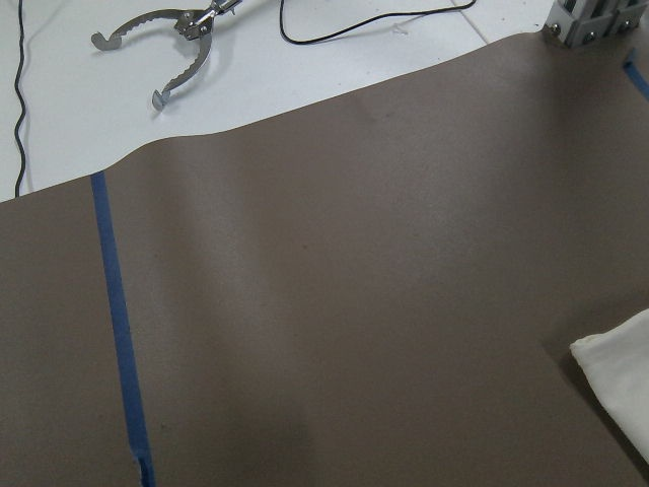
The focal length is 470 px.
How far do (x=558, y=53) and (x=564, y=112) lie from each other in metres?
0.062

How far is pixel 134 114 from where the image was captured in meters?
0.514

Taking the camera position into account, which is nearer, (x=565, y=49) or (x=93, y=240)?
(x=93, y=240)

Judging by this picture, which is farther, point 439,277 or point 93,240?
point 93,240

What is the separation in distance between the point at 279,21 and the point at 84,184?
0.351 metres

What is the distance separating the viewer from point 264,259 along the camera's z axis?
300mm

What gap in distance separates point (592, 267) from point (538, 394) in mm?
87

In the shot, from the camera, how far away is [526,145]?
0.330m

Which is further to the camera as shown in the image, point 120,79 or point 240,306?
point 120,79

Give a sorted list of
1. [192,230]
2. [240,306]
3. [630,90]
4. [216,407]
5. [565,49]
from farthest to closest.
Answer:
[565,49]
[630,90]
[192,230]
[240,306]
[216,407]

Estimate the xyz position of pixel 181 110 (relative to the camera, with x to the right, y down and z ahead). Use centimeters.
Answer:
(-15.6, -14.8, 51.3)

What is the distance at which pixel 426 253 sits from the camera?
0.295m

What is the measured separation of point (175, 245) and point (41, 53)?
435 mm

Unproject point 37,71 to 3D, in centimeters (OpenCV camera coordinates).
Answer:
(-34.3, -20.8, 55.9)

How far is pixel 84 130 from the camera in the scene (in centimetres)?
50.7

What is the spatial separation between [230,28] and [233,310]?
1.392ft

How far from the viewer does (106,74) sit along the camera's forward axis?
1.796 ft

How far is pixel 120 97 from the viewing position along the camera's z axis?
1.731ft

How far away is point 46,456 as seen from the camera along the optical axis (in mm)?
251

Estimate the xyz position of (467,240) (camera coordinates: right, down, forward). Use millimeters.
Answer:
(90, -3, 297)

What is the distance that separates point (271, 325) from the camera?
278 mm

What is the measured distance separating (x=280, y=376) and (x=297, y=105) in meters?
0.332

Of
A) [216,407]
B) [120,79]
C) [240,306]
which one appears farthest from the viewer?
[120,79]
